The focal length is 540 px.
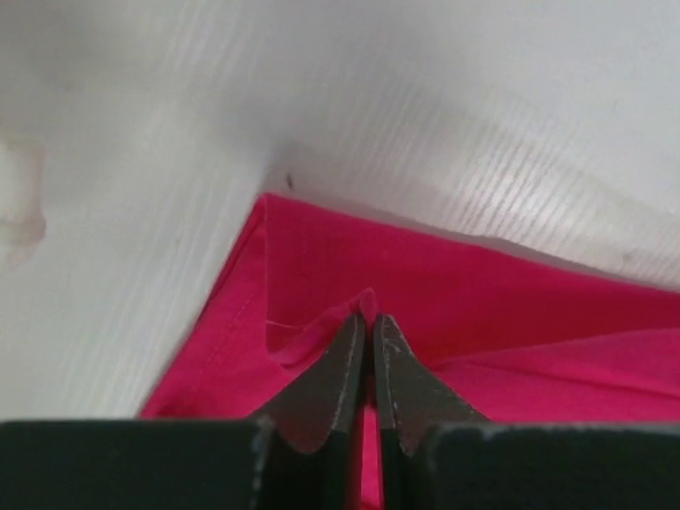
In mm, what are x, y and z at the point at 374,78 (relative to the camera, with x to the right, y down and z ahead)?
(11, -60, 185)

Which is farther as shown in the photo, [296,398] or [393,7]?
[393,7]

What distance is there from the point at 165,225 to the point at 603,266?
16.9 cm

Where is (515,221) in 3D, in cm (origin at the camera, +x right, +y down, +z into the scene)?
(6.6, -1.2, 19.8)

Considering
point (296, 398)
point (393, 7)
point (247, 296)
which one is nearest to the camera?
point (296, 398)

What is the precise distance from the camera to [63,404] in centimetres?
24.1

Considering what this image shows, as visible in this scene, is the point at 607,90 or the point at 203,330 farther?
the point at 203,330

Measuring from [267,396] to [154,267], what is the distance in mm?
68

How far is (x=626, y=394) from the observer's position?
0.212 m

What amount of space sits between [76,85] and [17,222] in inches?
3.29

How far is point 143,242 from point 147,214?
0.011m

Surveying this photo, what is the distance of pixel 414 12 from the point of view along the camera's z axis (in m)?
0.177

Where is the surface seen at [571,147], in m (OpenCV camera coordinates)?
(0.083, -0.038, 0.188)

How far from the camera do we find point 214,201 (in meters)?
0.204

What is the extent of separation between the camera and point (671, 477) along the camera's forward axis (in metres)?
0.030

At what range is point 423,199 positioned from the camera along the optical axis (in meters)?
0.198

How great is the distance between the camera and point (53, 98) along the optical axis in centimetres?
19.4

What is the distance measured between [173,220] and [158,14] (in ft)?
0.234

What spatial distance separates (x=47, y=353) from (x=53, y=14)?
0.438ft

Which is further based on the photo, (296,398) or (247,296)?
(247,296)

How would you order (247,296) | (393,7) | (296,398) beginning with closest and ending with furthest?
(296,398), (393,7), (247,296)

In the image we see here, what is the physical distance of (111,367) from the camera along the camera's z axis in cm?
23.3

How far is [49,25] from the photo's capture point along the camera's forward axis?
0.186 metres
